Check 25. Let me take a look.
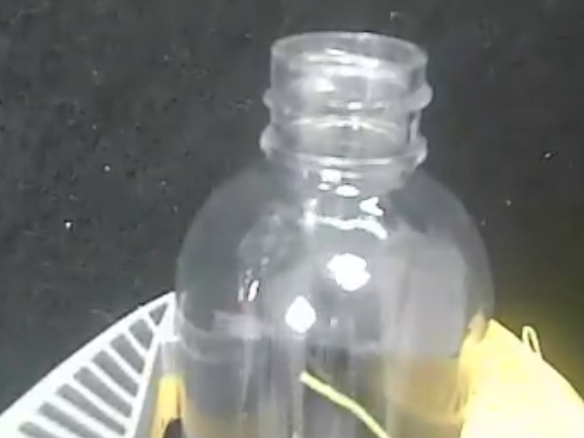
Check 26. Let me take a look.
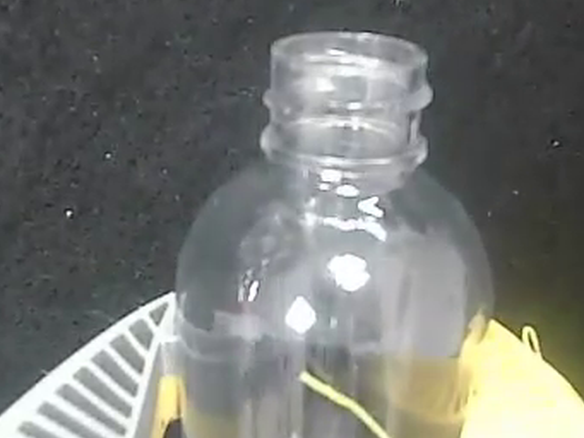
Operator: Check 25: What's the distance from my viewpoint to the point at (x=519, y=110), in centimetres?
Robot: Close to 15.6cm.
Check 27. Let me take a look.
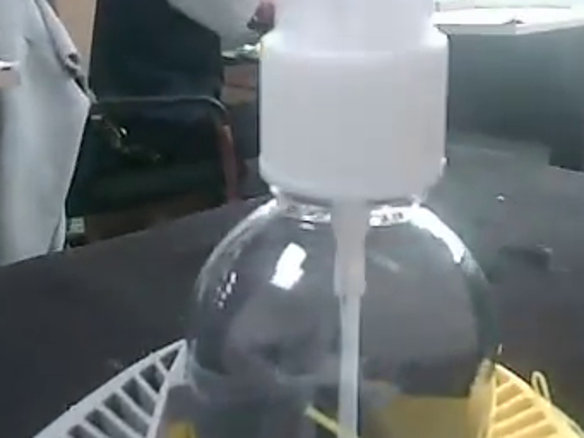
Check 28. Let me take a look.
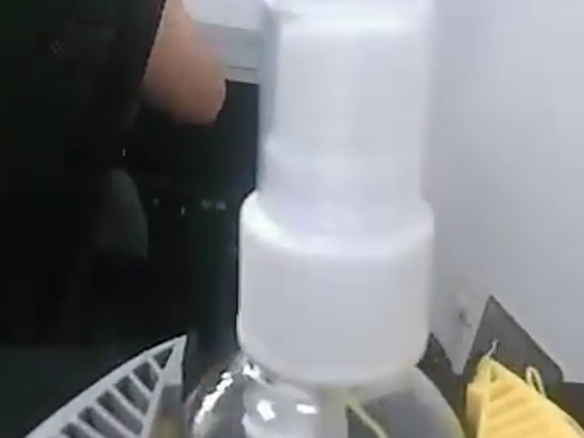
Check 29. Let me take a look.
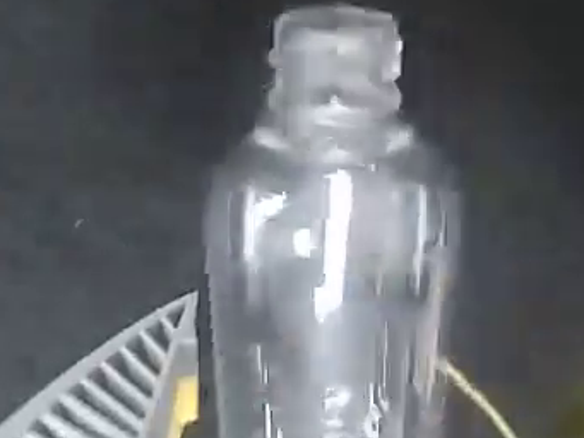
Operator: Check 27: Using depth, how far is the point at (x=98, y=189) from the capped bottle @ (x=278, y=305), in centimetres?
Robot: Best guess: 174.6cm.
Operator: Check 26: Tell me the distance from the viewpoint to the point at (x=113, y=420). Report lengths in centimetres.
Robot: Roughly 9.7cm from the viewpoint.
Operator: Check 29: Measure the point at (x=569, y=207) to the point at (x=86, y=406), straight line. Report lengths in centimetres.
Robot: Estimated: 9.8cm.
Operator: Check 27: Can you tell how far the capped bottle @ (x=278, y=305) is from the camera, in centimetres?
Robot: About 10.1cm.
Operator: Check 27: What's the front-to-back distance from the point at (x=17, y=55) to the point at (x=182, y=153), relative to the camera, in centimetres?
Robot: I'd say 32.3cm.
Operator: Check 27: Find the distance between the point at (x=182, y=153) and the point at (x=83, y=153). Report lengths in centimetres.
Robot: Somewhere around 23.2cm.
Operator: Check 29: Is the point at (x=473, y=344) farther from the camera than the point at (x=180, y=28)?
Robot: Yes.
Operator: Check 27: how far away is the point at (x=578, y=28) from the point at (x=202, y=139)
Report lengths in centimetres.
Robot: ~111.5cm
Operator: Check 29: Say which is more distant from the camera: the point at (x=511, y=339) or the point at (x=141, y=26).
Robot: That's the point at (x=511, y=339).
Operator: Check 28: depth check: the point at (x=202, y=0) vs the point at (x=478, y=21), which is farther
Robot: The point at (x=202, y=0), it's more distant.
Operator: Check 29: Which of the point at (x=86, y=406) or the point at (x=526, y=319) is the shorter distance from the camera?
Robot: The point at (x=86, y=406) is closest.
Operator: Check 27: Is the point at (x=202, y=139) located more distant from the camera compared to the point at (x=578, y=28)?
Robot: No.
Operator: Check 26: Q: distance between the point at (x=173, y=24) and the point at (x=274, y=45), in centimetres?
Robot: That's roughly 1.9cm.
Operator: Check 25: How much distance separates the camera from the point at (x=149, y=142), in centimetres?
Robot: It's roughly 15.0cm from the lens.
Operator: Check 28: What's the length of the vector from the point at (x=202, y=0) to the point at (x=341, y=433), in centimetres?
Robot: Roughly 194.4cm in a straight line.
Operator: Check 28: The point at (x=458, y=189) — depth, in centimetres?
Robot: Approximately 156.5cm.
